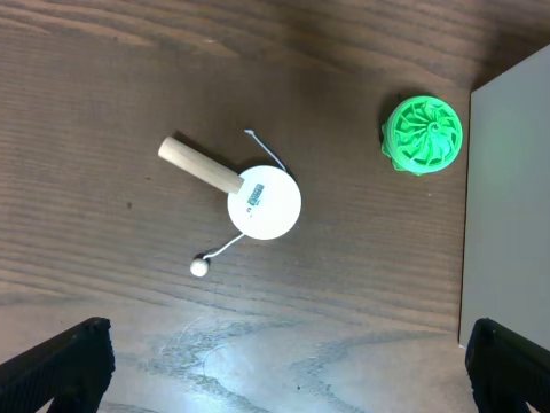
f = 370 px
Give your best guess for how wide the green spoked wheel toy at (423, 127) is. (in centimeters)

5.2 cm

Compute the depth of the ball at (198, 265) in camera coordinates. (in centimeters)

25.3 cm

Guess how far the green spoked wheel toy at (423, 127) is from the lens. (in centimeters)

24.5 cm

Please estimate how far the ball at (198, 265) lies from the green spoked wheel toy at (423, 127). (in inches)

6.9 in

